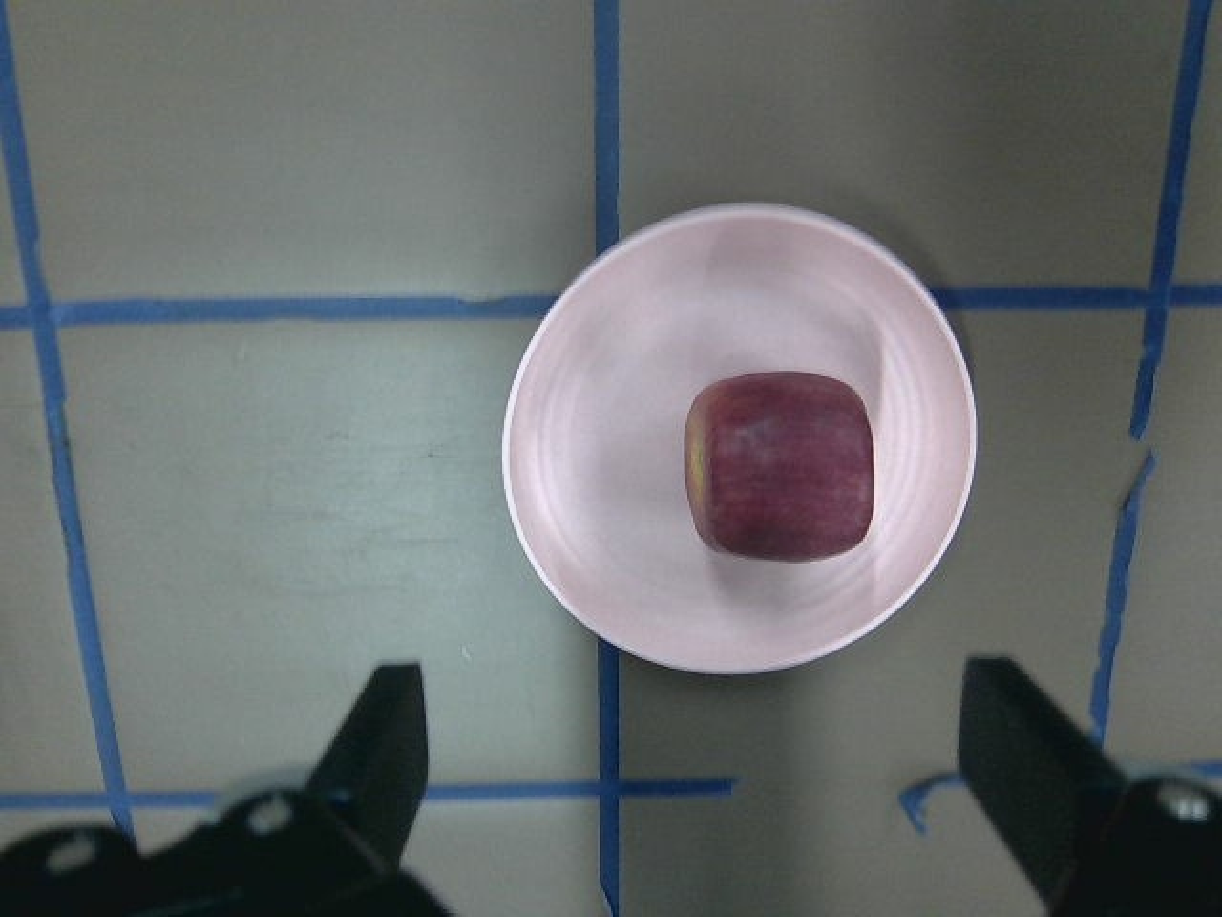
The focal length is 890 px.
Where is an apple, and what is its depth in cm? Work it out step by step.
Pixel: (778, 444)
Edges: (779, 371), (779, 560)
Size in the image = 560 - 371 = 189 px
Physical size ≈ 7.1 cm
Depth = focal length · physical size / size in the image = 890 · 7.1 / 189 = 33.4 cm
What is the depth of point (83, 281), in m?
0.37
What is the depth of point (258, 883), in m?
0.09
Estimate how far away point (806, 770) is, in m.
0.44
